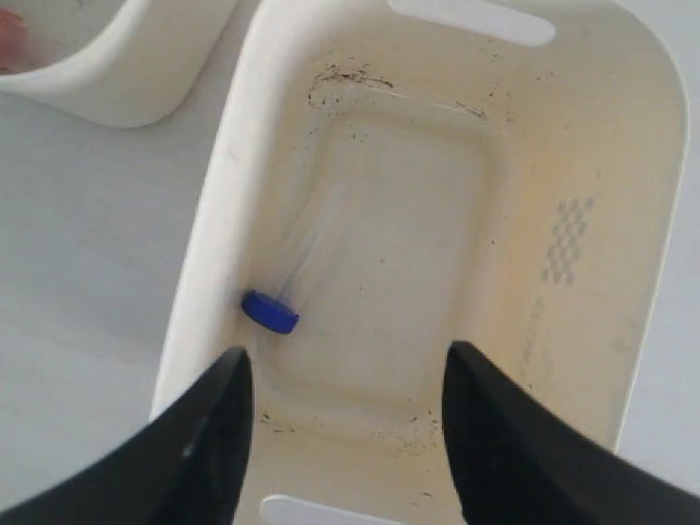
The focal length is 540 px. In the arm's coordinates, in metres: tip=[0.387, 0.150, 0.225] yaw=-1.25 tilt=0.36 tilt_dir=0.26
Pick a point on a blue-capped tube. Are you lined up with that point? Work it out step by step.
Blue-capped tube: pixel (288, 279)
Spot straight below the gripper: (333, 290)
Offset right in the image ≈ -0.028 m
Offset up in the image ≈ 0.006 m
Image right, in the arm's axes = (cos(yaw), sin(yaw)) = (cos(-1.25), sin(-1.25)) = (0.315, -0.949)
Image up, in the arm's axes = (-sin(yaw), cos(yaw)) = (0.949, 0.315)
Move = offset right × image right + offset up × image up = -0.028 × (0.315, -0.949) + 0.006 × (0.949, 0.315) = (-0.003, 0.028) m
New position = tip + move = (0.387, 0.150) + (-0.003, 0.028) = (0.384, 0.178) m
Length of the move = √((-0.003)² + 0.028²) = 0.028 m
Lined up (within 0.02 m)? 0.028 ≥ 0.02, so no
